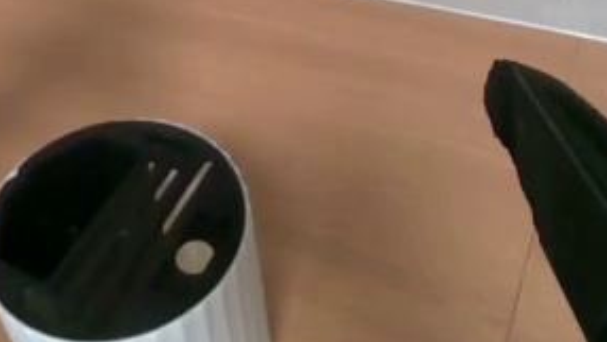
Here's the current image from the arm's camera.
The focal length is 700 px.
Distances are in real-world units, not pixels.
Question: Work out how far the spot at (268, 81) is from the spot at (463, 164).
Answer: The distance of the spot at (268, 81) from the spot at (463, 164) is about 21.3 cm.

Question: What depth would a depth sensor at the camera report for the spot at (330, 270)?
Answer: Looking through the camera, the spot at (330, 270) is about 58.6 cm away.

Question: What is the depth value of the spot at (463, 164)?
Answer: The depth at the spot at (463, 164) is 66.3 cm.

Question: The spot at (455, 139) — depth?
Answer: The z-distance from the camera to the spot at (455, 139) is 68.6 cm.

Question: how far apart the spot at (139, 35) and the spot at (484, 326)
Answer: The vector from the spot at (139, 35) to the spot at (484, 326) has a length of 49.0 cm.

Question: The spot at (484, 326) vs the spot at (268, 81), which is nearer the lens?
Answer: For the spot at (484, 326) versus the spot at (268, 81), closer to the camera is the spot at (484, 326).

Question: farther from camera: the spot at (209, 196) or the spot at (139, 35)?
Answer: Of the spot at (209, 196) and the spot at (139, 35), the camera is farther from the spot at (139, 35).

